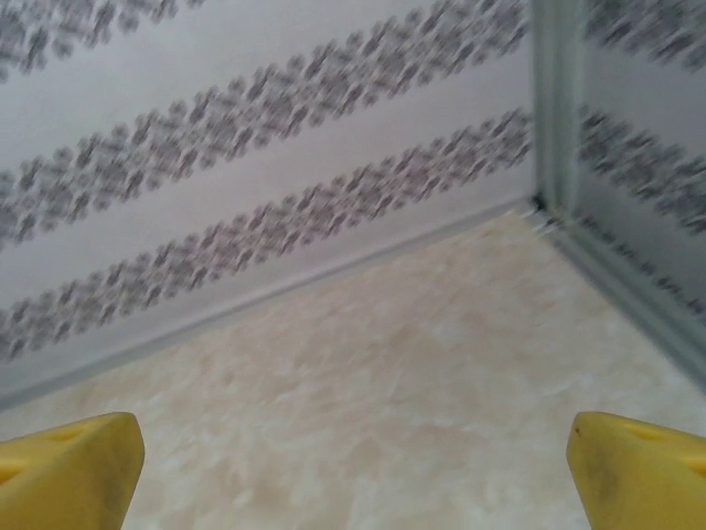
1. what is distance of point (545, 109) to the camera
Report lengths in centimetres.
Maybe 48.0 cm.
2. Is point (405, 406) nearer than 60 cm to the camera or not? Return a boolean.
true
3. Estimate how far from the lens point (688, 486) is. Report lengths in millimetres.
The depth is 62 mm.
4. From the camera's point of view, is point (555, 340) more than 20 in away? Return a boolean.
false
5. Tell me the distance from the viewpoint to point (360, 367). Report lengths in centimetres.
That's 41.9 cm.
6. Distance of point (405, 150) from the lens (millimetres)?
Close to 487 mm.
